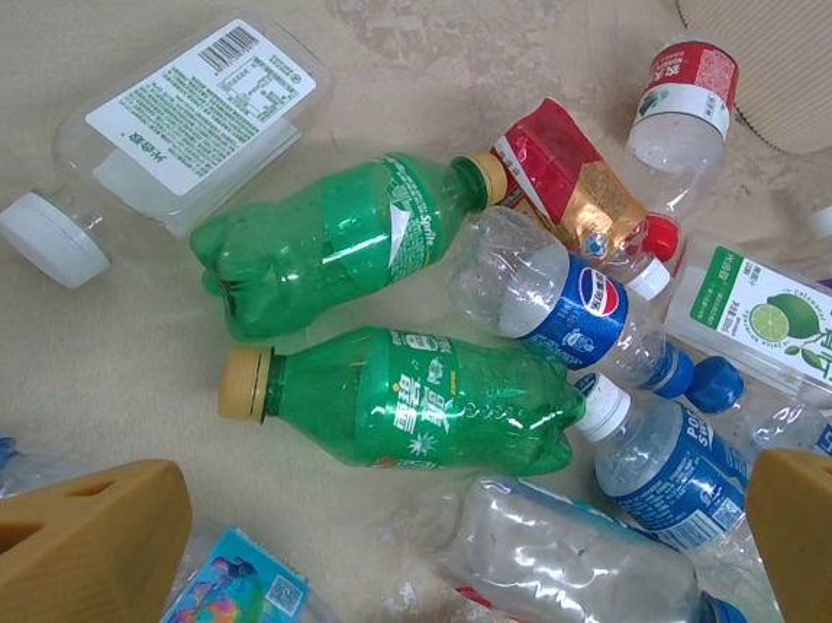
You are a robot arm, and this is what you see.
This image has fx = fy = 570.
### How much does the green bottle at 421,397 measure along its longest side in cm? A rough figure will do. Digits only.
16

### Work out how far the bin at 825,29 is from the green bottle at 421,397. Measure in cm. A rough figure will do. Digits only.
40

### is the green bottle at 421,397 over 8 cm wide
nope

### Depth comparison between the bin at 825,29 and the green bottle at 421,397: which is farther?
bin

